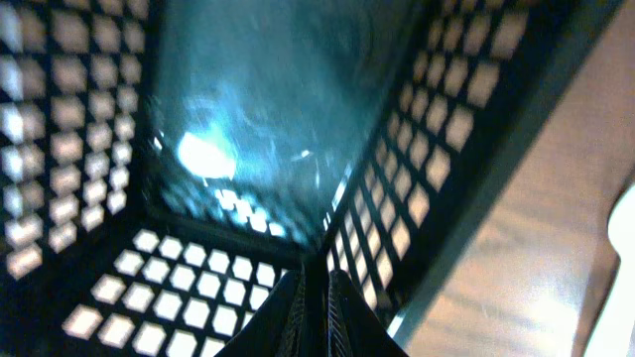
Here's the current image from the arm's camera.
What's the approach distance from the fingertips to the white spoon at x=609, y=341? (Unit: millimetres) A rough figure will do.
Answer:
That'd be 71 mm.
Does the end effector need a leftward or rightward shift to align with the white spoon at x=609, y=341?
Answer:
Right, no doubt.
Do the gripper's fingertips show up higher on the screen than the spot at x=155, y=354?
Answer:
Yes.
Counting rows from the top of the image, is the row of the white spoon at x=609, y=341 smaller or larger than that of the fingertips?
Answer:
The row number is larger for the white spoon at x=609, y=341.
